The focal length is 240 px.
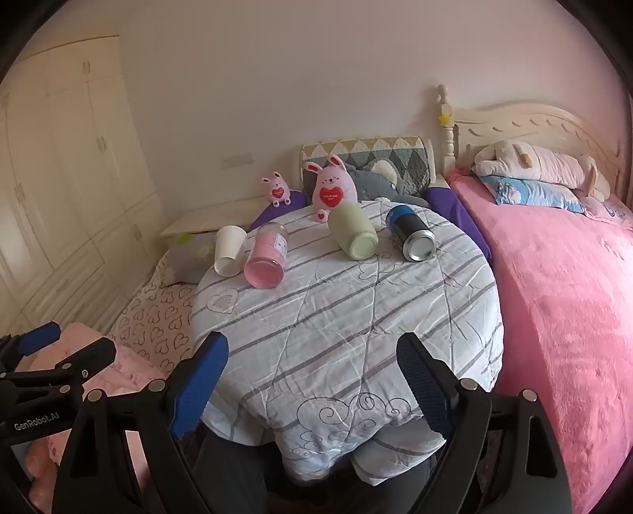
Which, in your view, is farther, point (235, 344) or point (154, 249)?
point (154, 249)

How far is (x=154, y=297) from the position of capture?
1.238 m

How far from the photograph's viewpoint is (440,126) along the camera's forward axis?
103.6cm

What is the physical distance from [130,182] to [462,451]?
2309 mm

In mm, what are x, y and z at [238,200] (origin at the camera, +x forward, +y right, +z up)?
(1712, -547, 529)

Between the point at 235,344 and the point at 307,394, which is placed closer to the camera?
the point at 307,394

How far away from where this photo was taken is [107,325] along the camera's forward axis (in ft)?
4.488

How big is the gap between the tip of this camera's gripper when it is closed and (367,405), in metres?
0.160

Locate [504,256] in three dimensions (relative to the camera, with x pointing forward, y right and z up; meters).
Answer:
(0.572, 0.583, 0.046)

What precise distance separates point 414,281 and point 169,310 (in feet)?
3.953

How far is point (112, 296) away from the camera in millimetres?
1443

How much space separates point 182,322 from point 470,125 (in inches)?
70.68

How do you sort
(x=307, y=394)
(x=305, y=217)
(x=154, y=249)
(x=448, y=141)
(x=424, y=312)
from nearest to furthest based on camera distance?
1. (x=307, y=394)
2. (x=424, y=312)
3. (x=305, y=217)
4. (x=448, y=141)
5. (x=154, y=249)

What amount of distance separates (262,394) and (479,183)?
1312mm

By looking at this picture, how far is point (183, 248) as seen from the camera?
1.314 meters

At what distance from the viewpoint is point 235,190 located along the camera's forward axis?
5.441ft

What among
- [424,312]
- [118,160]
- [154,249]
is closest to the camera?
[424,312]

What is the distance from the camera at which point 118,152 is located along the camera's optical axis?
1348mm

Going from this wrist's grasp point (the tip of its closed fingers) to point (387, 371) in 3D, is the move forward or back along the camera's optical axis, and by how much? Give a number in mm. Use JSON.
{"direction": "forward", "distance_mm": 121}

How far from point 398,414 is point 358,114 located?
54.51 inches

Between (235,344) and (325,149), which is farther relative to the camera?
(325,149)

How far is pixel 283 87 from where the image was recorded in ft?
3.683

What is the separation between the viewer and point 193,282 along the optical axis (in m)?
1.251

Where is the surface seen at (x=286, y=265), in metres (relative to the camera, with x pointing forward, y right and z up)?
(0.463, -0.049, 0.010)

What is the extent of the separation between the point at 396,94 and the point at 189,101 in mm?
1378

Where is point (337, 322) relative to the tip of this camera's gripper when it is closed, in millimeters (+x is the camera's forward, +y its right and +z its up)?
(201, 34, -33)

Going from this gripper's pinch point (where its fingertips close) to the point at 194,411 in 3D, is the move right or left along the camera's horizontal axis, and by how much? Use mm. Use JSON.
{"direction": "left", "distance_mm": 46}
